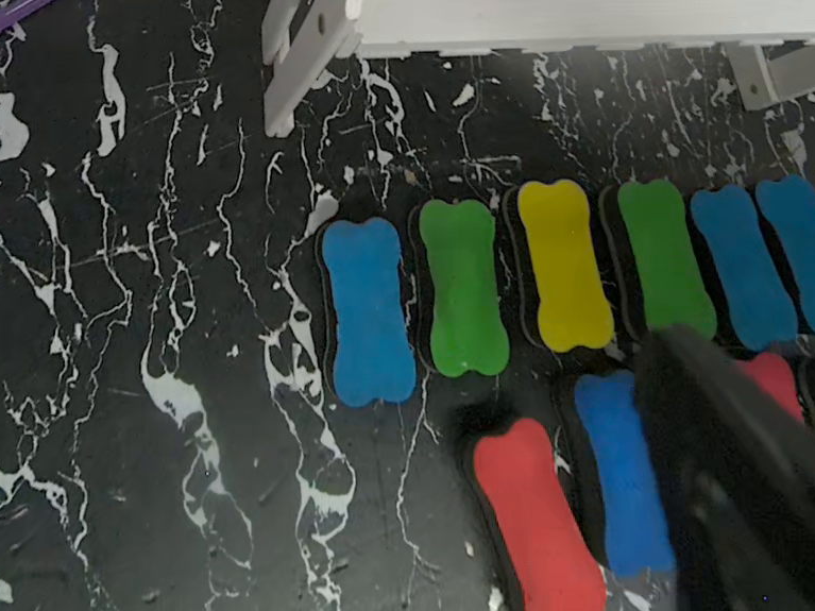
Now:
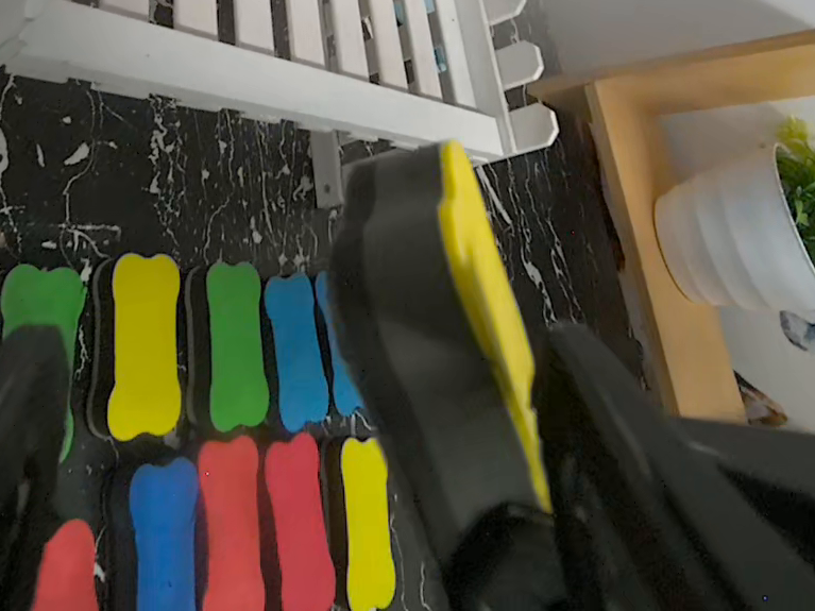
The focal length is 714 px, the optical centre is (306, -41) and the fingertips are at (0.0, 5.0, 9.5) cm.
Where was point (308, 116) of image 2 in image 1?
[682, 36]
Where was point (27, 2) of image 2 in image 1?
[347, 5]
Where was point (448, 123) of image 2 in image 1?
out of view
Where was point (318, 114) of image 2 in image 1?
[694, 31]
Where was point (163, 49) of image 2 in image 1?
[495, 6]
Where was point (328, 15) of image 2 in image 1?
out of view
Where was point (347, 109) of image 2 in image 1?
[734, 19]
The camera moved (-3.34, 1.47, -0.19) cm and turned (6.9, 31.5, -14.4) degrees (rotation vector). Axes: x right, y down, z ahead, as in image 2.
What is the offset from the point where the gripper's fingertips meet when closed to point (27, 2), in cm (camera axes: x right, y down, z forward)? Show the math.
Match in image 1: (347, 5)
Lens distortion: small
Without the rotation = (347, 5) rotated by (-6.9, -31.5, 14.4) degrees = (-104, 61)
Shift in x = -104 - 27 = -131 px
Pixels from centre = -104 - 306 = -410 px
Depth = (focal length * move right - pixels from centre * move ahead) / shift = (714 * (-3.34) - (-410) * (-0.19)) / (-131) = (-2384.76 - 77.9) / (-131) = -2462.66 / (-131) = 18.8 cm
Right of the camera = (x - centre x) * depth / focal length = (27 - 306) * 18.8 / 714 = -7.3 cm
Down from the camera = (y - centre y) * depth / focal length = (2 - (-41)) * 18.8 / 714 = 1.1 cm
Offset = (right, down, depth) - fingertips = (-7.3, 1.1, 18.8) - (0.0, 5.0, 9.5) = (-7.3, -3.9, 9.3) cm
Between the fingers? no
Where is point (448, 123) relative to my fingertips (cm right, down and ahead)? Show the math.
Match in image 1: out of view, so can't triangulate
Estimated depth ~ 35.2 cm
Right of the camera ~ 7.0 cm
Down from the camera ~ 7.6 cm
Offset = (right, down, depth) - fingertips = (7.0, 7.6, 35.2) - (0.0, 5.0, 9.5) = (7.0, 2.6, 25.7) cm
Between the fingers? no
